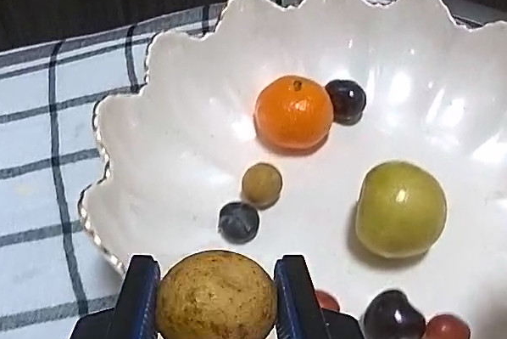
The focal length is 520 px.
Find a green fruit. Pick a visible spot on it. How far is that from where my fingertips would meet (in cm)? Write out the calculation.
Where the fingertips would meet: pixel (214, 273), depth ≈ 13.1 cm
Green fruit: pixel (403, 206), depth ≈ 22.9 cm
Forward = object depth − fingertip depth = 22.9 − 13.1 = 9.8 cm
Right of the fingertips ≈ 8.7 cm
Down from the fingertips ≈ -0.3 cm
Distance = √(forward² + right² + down²) = √(9.8² + 8.7² + (-0.3)²) = 13.1 cm
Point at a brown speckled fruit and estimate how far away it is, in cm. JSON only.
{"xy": [214, 302], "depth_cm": 10.2}
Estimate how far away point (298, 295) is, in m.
0.102
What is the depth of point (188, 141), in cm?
30.1
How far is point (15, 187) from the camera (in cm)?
30.8
